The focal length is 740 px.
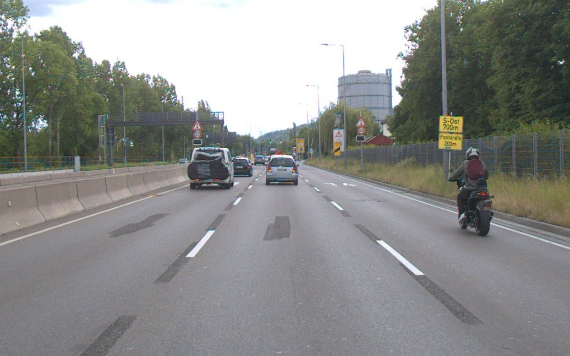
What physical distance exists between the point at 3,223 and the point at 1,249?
7.54 ft

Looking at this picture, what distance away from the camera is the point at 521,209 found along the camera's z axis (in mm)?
17954

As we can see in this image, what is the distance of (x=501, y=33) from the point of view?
42368mm

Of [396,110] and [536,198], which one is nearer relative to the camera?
[536,198]

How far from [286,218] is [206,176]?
46.5 feet

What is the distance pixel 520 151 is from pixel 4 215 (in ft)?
72.8

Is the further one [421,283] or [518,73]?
[518,73]

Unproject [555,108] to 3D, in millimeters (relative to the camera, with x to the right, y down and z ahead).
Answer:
(13545, -3320, 36646)

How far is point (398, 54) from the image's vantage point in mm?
65492

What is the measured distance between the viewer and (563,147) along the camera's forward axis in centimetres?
2348

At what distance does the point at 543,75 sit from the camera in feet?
128

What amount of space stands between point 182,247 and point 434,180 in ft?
60.6

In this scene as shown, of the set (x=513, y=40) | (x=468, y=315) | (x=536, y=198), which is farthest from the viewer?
(x=513, y=40)

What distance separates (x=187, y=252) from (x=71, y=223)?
5.96 m

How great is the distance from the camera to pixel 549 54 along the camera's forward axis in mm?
37631

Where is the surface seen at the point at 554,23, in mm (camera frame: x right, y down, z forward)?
(14154, -7758, 38325)

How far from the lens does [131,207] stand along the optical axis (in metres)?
21.9

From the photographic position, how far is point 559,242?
1340 cm

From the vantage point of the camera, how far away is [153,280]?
30.2ft

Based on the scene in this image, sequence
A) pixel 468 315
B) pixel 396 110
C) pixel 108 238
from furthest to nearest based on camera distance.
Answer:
1. pixel 396 110
2. pixel 108 238
3. pixel 468 315

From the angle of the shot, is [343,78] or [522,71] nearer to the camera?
[522,71]

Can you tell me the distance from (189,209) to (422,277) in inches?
485

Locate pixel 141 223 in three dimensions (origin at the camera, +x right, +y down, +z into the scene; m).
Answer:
(-3.28, 0.98, 17.05)
